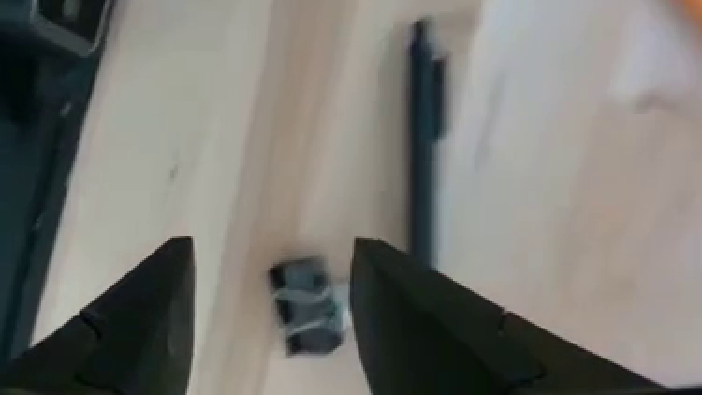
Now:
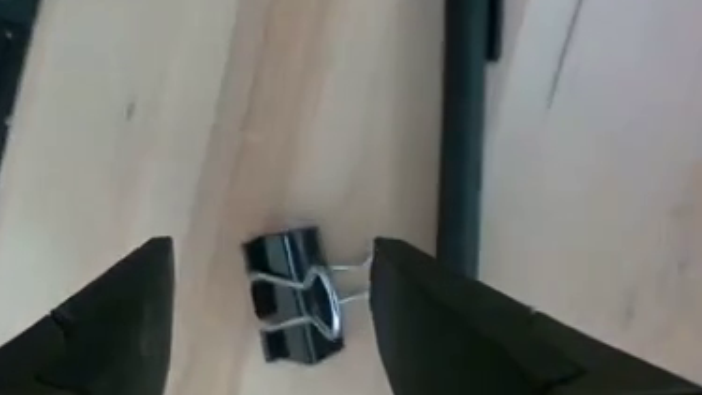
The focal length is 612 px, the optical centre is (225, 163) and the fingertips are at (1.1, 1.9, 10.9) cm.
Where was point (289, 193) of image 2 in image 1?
[299, 229]
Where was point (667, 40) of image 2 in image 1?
[551, 126]
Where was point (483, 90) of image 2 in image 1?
[434, 158]
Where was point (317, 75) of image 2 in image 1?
[317, 146]
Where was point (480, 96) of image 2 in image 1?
[432, 161]
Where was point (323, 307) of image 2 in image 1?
[329, 310]
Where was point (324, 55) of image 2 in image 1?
[322, 131]
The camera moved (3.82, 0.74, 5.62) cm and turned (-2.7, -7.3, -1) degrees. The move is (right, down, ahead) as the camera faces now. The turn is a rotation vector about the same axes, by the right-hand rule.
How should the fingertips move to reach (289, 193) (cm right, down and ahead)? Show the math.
In image 1: (299, 229)
Lens distortion: small
Without the rotation = (299, 229) rotated by (2.7, 7.3, 1) degrees = (378, 203)
Parallax in x = 378 − 289 = 89 px
Pixels from centre = 378 − 225 = 153 px
Depth = (focal length × move right − pixels from centre × move ahead) / parallax = (612 × 3.82 − 153 × 5.62) / 89 = (2337.84 − 859.86) / 89 = 1477.98 / 89 = 16.6 cm
Right of the camera = (x − centre x) × depth / focal length = (289 − 225) × 16.6 / 612 = 1.7 cm
Down from the camera = (y − centre y) × depth / focal length = (193 − 163) × 16.6 / 612 = 0.8 cm
From the fingertips = (right, down, depth) − fingertips = (1.7, 0.8, 16.6) − (1.1, 1.9, 10.9) = (0.6, -1.1, 5.7) cm
Would closing now pinch that exact spot? no
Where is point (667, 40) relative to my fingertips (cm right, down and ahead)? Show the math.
In image 1: (551, 126)
Lens distortion: small
Without the rotation = (551, 126) rotated by (2.7, 7.3, 1) degrees = (662, 100)
Parallax in y = 100 − 40 = 60 px
Pixels from centre = 100 − 163 = -63 px
Depth = (focal length × move down − pixels from centre × move ahead) / parallax = (612 × 0.74 − (-63) × 5.62) / 60 = (452.88 − (-354.06)) / 60 = 806.94 / 60 = 13.4 cm
Right of the camera = (x − centre x) × depth / focal length = (667 − 225) × 13.4 / 612 = 9.7 cm
Down from the camera = (y − centre y) × depth / focal length = (40 − 163) × 13.4 / 612 = -2.7 cm
From the fingertips = (right, down, depth) − fingertips = (9.7, -2.7, 13.4) − (1.1, 1.9, 10.9) = (8.6, -4.6, 2.5) cm
Would closing now pinch that exact spot? no
